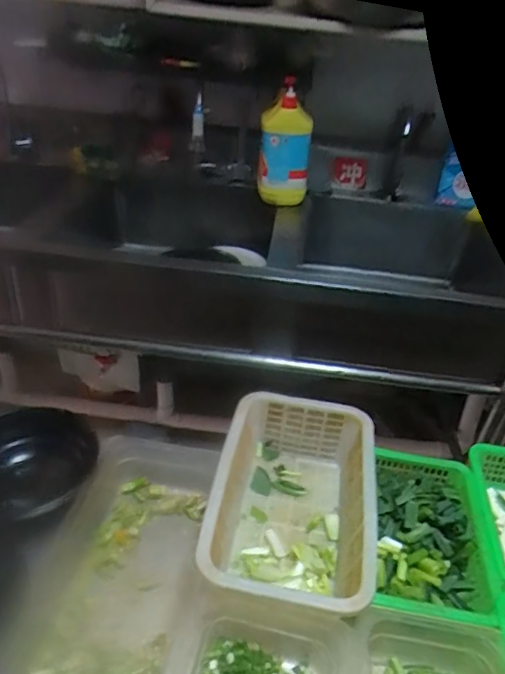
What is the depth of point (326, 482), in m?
0.60
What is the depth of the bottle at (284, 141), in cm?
133.2
